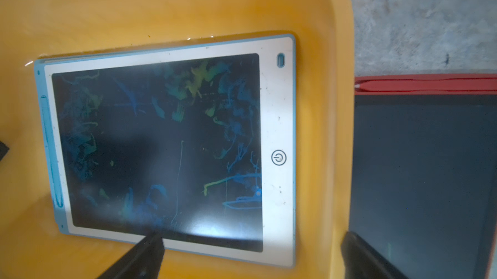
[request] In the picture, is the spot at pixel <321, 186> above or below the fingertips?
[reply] Above.
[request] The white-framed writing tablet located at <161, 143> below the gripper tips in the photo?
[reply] Nope.
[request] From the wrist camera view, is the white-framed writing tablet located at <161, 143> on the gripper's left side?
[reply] Yep.
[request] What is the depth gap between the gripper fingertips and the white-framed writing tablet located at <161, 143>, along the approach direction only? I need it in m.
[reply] About 0.081 metres.
